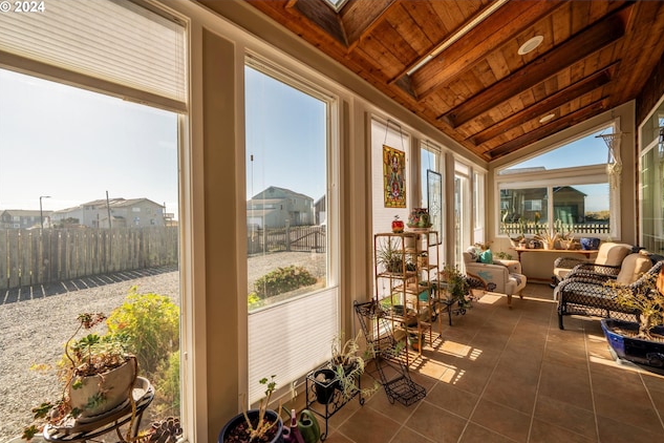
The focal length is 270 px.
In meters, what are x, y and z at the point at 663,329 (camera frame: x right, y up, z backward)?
(3.14, -1.02, -2.55)

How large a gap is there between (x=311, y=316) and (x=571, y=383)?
224 cm

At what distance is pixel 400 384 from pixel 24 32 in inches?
118

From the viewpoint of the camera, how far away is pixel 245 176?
1676mm

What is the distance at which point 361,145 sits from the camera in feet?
8.48

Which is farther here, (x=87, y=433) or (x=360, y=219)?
(x=360, y=219)

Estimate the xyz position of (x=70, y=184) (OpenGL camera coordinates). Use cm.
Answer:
(-113, 16, -117)

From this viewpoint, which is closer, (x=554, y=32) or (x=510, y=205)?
(x=554, y=32)

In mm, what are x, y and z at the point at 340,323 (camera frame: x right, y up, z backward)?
(73, -898, -2371)

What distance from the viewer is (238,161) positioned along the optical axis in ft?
5.34

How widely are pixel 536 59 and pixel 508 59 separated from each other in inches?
16.4

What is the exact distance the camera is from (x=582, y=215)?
17.6ft

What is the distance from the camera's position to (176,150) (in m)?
1.43

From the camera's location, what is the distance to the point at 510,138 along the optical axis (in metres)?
5.39

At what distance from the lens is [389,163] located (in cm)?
305

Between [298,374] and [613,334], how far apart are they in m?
2.93

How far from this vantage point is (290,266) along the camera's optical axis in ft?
6.61

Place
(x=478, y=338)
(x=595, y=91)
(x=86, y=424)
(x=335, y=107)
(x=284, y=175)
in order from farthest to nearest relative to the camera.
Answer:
(x=595, y=91) → (x=478, y=338) → (x=335, y=107) → (x=284, y=175) → (x=86, y=424)

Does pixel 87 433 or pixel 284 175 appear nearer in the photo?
pixel 87 433

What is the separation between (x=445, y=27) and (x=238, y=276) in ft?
7.90

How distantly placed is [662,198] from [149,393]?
5.32 metres

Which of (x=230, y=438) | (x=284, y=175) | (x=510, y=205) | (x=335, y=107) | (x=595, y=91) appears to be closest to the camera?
(x=230, y=438)

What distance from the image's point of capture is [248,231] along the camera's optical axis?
5.67 feet
